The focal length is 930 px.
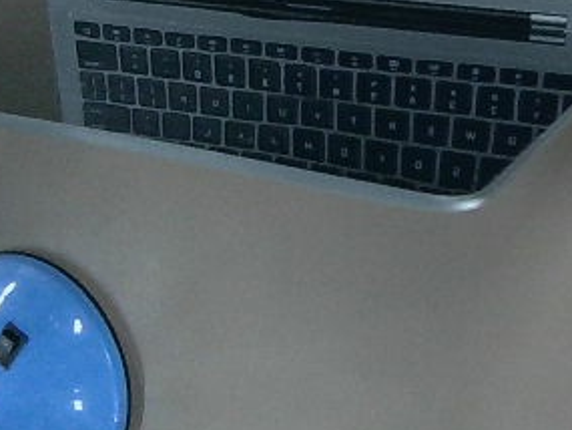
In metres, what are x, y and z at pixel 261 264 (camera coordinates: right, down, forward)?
(-0.011, 0.024, 0.466)

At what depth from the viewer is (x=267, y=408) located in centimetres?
48.6

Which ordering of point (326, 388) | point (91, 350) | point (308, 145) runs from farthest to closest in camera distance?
point (91, 350), point (326, 388), point (308, 145)

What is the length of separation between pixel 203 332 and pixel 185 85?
0.25 m

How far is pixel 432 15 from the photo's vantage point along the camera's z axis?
0.38 m

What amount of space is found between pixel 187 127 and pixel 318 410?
279mm

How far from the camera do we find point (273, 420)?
48.6 cm

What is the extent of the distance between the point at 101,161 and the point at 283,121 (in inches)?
11.48

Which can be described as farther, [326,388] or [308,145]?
[326,388]

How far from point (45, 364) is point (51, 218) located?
0.255ft

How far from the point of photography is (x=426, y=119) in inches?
9.12

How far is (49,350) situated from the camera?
1.729ft

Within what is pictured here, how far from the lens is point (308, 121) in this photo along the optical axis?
0.746 ft

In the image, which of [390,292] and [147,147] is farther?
[390,292]

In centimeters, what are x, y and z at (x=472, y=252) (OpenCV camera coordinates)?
(8.2, 1.7, 40.7)

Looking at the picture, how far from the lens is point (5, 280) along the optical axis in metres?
0.54

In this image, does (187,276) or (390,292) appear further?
(187,276)

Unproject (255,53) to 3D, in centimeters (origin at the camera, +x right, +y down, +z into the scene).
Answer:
(-1.0, -5.4, 31.0)

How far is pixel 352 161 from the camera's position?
7.69 inches

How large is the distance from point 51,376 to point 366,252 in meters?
0.20

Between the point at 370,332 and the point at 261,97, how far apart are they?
218 millimetres

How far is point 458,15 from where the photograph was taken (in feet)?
1.23

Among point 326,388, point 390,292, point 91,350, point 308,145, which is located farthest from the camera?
point 91,350
